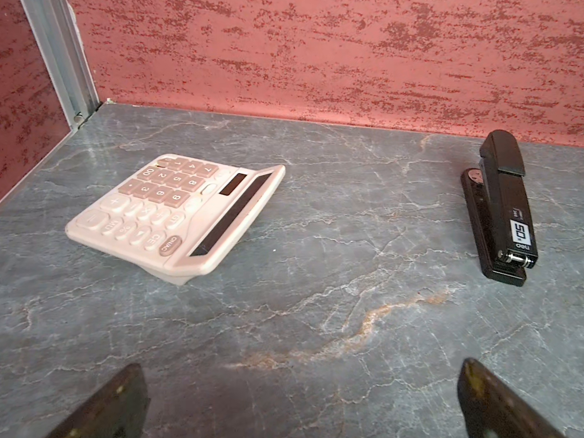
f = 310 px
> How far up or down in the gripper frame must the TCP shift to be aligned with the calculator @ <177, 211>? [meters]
Down 0.032 m
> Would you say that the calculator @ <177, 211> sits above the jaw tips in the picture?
Yes
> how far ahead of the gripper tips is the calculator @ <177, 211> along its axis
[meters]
0.155 m
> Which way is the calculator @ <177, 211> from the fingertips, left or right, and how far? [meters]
Left 0.098 m
